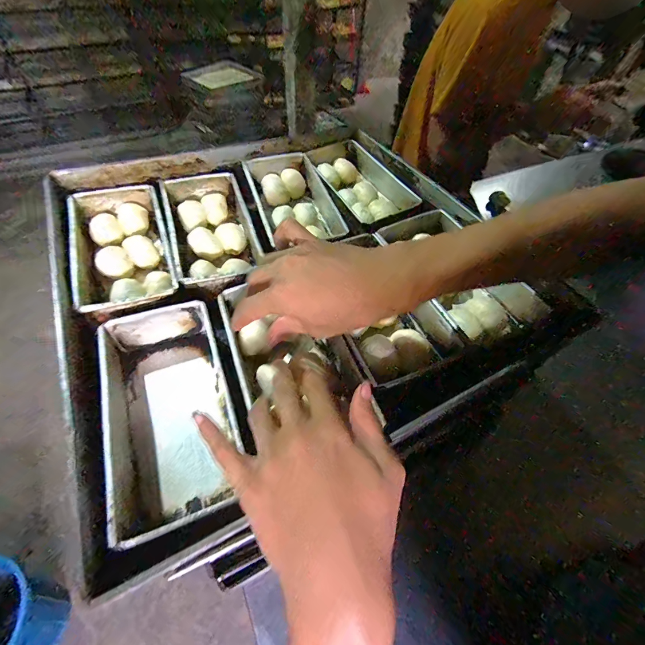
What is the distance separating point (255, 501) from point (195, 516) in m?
0.060

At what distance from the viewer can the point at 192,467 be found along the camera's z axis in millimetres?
303

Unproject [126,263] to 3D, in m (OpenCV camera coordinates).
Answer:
(-0.233, -0.070, 0.414)

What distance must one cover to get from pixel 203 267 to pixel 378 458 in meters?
0.290

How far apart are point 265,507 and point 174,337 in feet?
0.754

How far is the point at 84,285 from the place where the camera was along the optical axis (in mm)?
367

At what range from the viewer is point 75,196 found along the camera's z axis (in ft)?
1.430

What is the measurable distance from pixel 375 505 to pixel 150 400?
9.51 inches

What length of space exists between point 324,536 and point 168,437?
0.184m

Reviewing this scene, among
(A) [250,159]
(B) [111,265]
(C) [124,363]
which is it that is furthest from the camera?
(A) [250,159]

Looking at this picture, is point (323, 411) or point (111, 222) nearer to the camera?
point (323, 411)

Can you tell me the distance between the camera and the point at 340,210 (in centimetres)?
47.1

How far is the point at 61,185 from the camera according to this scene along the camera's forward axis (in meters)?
0.431

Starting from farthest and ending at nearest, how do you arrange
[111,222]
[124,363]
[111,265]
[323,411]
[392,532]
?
[111,222]
[111,265]
[124,363]
[323,411]
[392,532]

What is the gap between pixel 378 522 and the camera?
202 millimetres

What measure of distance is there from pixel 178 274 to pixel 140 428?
0.523 feet

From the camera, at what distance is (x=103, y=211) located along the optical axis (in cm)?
45.5

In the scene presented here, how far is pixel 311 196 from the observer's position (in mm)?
543

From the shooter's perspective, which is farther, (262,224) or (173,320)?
(262,224)

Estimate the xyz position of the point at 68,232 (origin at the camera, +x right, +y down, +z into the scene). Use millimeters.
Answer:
(-287, -101, 393)

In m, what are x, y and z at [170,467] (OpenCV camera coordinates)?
(-0.131, 0.125, 0.300)

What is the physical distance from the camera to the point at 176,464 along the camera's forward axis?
0.302 meters
